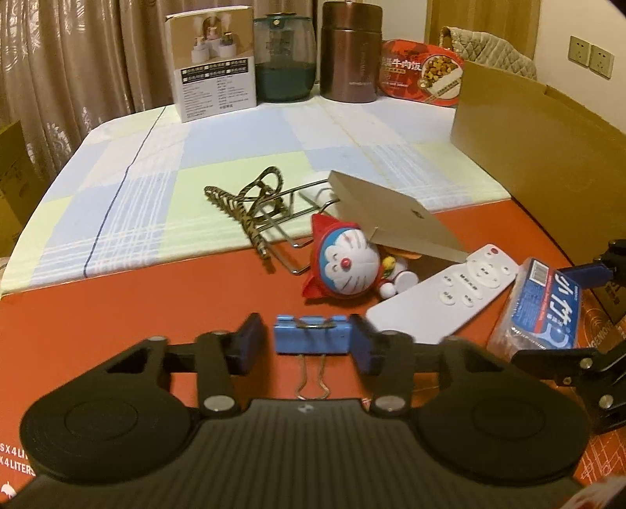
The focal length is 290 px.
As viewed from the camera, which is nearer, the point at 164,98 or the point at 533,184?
the point at 533,184

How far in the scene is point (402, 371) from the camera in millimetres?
75

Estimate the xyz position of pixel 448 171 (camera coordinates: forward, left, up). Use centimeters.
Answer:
(30.9, -16.8, 9.2)

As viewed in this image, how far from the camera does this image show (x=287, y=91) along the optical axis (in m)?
0.45

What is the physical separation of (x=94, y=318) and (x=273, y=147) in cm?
26.6

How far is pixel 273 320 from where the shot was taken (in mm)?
175

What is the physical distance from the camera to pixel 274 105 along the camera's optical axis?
0.46 m

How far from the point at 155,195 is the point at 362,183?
202 millimetres

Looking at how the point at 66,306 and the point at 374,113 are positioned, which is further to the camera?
the point at 374,113

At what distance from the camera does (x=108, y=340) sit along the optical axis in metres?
0.16

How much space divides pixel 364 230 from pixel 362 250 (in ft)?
0.04

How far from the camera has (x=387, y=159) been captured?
0.32 metres

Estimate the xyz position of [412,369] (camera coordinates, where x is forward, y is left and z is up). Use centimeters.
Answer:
(7.5, -3.0, -3.4)

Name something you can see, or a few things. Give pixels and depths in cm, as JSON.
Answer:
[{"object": "flat gold box", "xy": [395, 219], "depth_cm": 18.6}, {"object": "Doraemon toy", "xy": [344, 262], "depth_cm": 15.9}, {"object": "blue binder clip", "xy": [310, 338], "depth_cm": 14.8}]

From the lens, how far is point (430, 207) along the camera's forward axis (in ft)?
0.84

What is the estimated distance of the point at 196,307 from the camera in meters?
0.18

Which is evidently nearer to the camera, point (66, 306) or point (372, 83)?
point (66, 306)

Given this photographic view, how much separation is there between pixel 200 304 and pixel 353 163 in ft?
0.72
